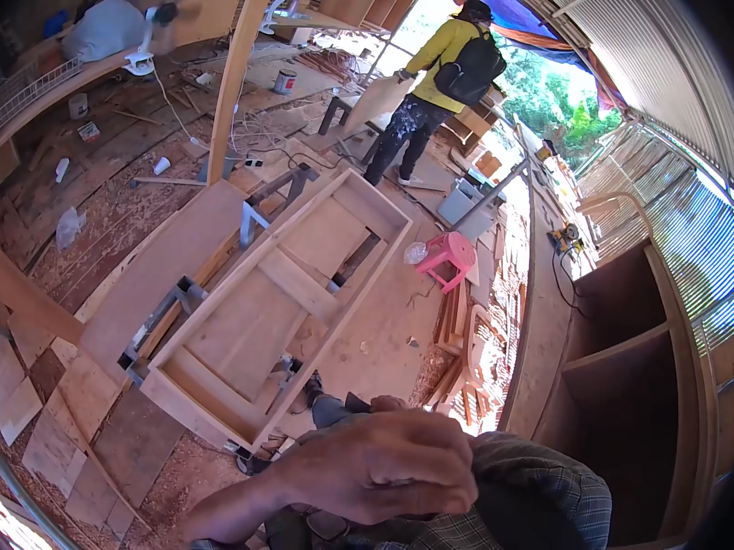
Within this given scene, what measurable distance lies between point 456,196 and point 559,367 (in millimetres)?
1666

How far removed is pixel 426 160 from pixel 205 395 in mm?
2685

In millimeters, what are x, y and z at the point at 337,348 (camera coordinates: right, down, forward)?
(-141, 357, 1333)

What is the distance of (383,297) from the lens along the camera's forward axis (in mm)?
1569

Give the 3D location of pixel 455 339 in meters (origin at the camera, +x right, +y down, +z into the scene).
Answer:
(0.542, 0.387, 1.631)

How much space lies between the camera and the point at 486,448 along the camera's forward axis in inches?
11.05

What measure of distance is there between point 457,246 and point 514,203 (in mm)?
2410

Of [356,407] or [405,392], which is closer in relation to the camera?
[356,407]

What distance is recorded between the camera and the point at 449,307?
1.77m

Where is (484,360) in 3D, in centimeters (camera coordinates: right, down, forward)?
(80.3, 56.7, 172.1)

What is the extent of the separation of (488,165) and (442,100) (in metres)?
2.27

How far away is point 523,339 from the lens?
26.12 inches

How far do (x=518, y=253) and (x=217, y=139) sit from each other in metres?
2.76

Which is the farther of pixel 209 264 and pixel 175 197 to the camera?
pixel 175 197

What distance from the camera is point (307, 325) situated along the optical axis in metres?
1.30

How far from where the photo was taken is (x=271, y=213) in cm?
143.0

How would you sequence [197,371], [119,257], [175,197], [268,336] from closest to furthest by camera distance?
[197,371] < [268,336] < [119,257] < [175,197]

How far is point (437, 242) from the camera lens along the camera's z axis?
1.87 meters

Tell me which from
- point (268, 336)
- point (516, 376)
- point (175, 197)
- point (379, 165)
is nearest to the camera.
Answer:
point (516, 376)

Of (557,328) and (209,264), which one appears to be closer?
(557,328)

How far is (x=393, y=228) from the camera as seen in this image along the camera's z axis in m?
1.25

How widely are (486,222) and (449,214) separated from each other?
1.034 ft

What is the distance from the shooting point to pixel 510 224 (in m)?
2.87
